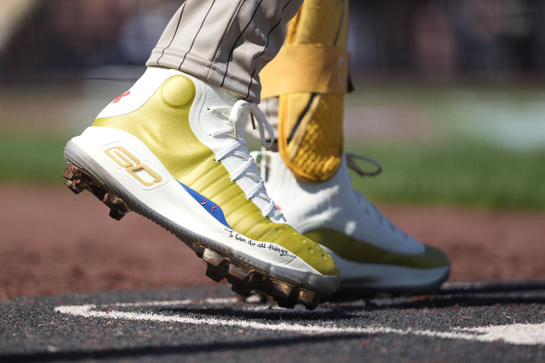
### will need to grip the yellow strap near x=306, y=70, how wide is it
In mm, please.
57

### Judging from the image, how far is the baseball cleat near x=198, y=183 from the gold leather cleat upper near x=206, y=171? In mm, please.
17

### Actual length of the cleat sole near x=210, y=255, please. In mm, please.
280

